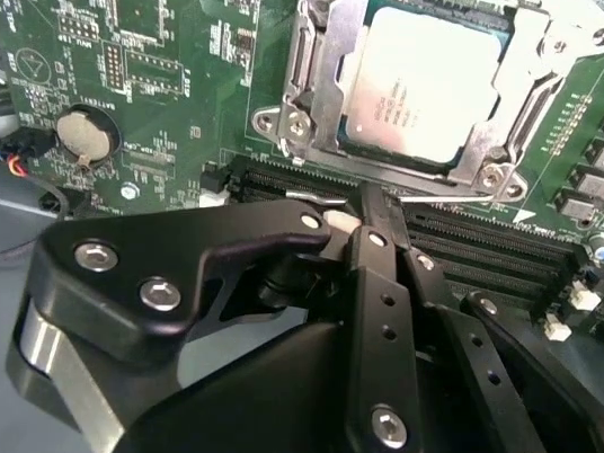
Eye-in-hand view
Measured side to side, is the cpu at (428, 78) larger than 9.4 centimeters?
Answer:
No.
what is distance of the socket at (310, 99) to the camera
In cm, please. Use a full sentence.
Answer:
The z-distance from the camera to the socket at (310, 99) is 14.9 centimeters.
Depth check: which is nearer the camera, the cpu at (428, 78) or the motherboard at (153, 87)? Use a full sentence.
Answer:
Of the cpu at (428, 78) and the motherboard at (153, 87), the lower depth value goes to the cpu.
